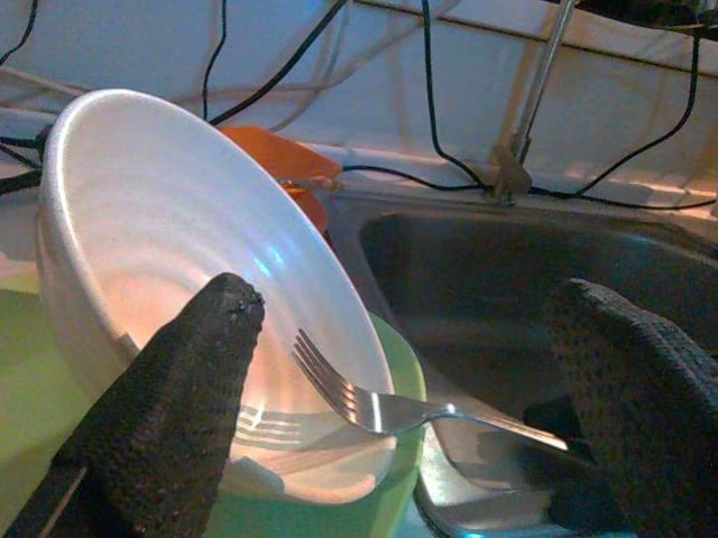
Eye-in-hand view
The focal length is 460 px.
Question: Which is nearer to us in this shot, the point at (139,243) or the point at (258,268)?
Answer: The point at (139,243)

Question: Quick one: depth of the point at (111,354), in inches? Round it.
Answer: 4 inches

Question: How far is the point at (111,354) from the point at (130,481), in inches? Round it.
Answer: 2 inches

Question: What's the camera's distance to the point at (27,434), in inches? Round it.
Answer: 7 inches

